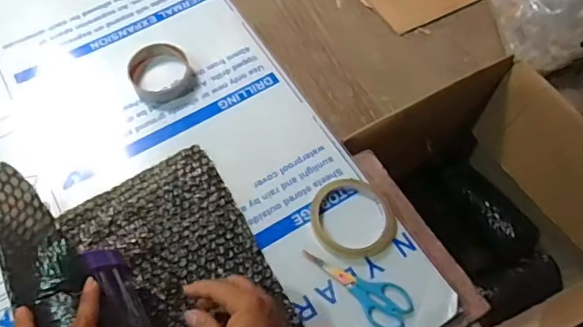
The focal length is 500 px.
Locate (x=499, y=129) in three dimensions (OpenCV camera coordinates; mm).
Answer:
(375, -63, 919)

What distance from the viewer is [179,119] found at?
64.0 centimetres

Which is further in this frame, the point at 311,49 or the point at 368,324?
the point at 311,49

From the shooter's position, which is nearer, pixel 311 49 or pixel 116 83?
pixel 116 83

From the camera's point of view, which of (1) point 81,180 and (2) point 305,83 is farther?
(2) point 305,83

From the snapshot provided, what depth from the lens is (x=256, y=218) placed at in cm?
58.1

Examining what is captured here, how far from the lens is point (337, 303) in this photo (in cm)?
53.9

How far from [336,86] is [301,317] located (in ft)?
2.59

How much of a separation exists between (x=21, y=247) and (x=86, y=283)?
0.245ft

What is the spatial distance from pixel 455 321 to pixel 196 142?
1.168ft

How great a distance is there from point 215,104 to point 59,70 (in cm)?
22.3

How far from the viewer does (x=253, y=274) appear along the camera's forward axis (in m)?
0.55

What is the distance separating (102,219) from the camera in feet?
1.88

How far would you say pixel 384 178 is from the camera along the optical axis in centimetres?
61.5

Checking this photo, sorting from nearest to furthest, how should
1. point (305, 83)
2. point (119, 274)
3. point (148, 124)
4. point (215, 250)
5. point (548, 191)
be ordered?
point (119, 274), point (215, 250), point (148, 124), point (548, 191), point (305, 83)

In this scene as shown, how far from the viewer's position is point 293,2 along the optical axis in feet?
4.37

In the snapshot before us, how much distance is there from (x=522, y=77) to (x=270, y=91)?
410mm

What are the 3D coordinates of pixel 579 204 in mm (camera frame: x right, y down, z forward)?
(435, 61, 782)

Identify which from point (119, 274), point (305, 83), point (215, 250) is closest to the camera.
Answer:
point (119, 274)

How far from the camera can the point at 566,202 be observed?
2.619ft

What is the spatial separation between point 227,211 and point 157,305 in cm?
12.7

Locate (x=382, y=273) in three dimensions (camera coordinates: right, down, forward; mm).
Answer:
(98, 120, 559)

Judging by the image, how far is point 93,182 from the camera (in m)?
0.60
